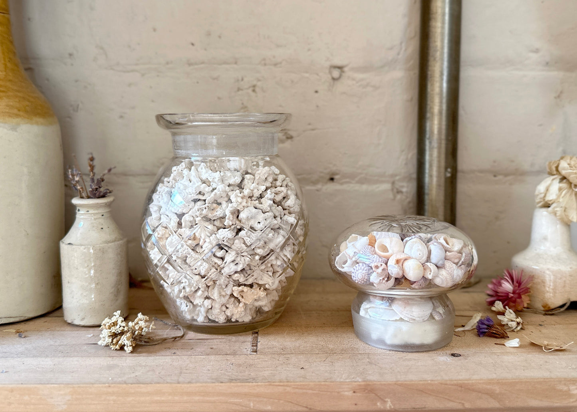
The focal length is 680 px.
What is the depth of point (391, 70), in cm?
64.1
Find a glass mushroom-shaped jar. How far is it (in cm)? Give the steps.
Pixel: (404, 278)
Opposite edges: (390, 215), (419, 350)
Apparent span = √((419 − 390)² + (350 − 215)²) = 138 px
Physical span ≈ 10.1 cm
Depth = focal length × physical span / apparent span = 680 × 10.1 / 138 = 49.8 cm
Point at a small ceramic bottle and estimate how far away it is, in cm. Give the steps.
Pixel: (93, 264)
Opposite edges: (92, 325), (94, 198)
Apparent span = √((94 − 92)² + (325 − 198)²) = 127 px
Physical span ≈ 10.1 cm
Depth = focal length × physical span / apparent span = 680 × 10.1 / 127 = 54.1 cm
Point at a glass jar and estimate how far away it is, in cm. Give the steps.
Pixel: (225, 224)
Opposite edges: (223, 333), (225, 115)
Apparent span = √((225 − 223)² + (333 − 115)²) = 218 px
Physical span ≈ 16.6 cm
Depth = focal length × physical span / apparent span = 680 × 16.6 / 218 = 51.8 cm
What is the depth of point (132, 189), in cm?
65.1
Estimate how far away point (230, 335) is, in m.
0.526
